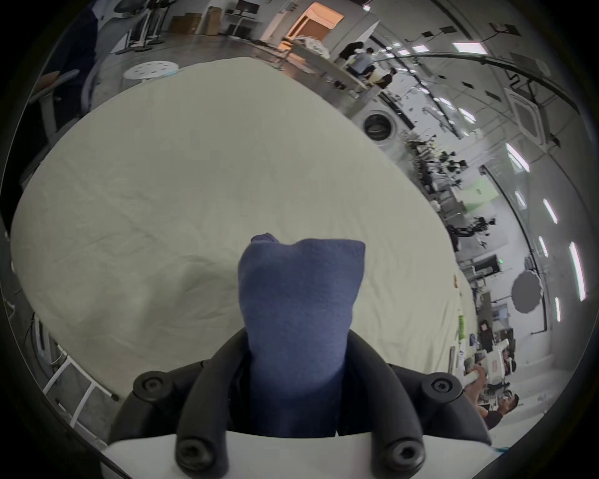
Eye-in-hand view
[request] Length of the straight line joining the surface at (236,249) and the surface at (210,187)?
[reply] Roughly 11.4 cm
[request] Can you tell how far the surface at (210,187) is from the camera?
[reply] Roughly 26.1 cm
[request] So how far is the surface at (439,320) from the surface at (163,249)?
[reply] Roughly 96.9 cm
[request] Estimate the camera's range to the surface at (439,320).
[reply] Roughly 58.0 cm
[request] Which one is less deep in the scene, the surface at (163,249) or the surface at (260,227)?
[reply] The surface at (163,249)
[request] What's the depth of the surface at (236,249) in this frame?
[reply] Roughly 25.2 cm
